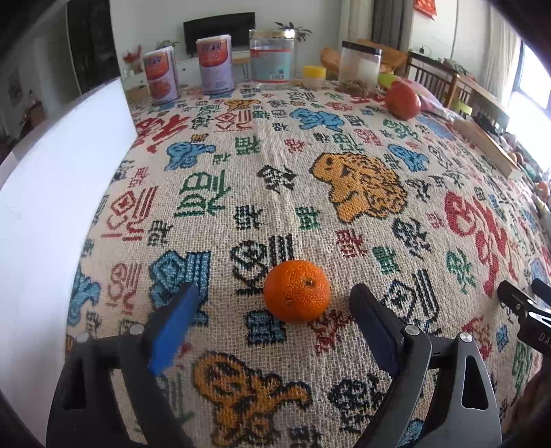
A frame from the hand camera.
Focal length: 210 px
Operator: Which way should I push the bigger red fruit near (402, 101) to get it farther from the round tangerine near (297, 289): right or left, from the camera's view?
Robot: right
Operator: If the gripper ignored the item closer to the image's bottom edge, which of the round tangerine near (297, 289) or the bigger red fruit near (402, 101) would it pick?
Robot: the bigger red fruit
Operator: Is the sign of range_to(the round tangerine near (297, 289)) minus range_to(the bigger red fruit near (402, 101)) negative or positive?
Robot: negative
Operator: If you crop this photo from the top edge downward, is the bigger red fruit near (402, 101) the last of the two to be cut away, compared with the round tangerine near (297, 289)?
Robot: no
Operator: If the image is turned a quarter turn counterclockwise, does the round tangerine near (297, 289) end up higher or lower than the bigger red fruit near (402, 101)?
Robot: lower
